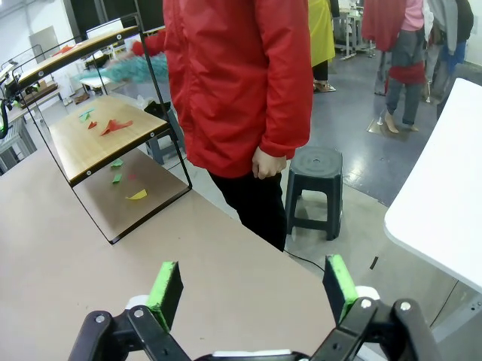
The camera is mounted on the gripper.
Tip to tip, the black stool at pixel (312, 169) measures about 44.1 centimetres.
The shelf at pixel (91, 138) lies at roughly 48.3 centimetres from the camera.
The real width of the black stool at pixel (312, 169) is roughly 27.7 centimetres.
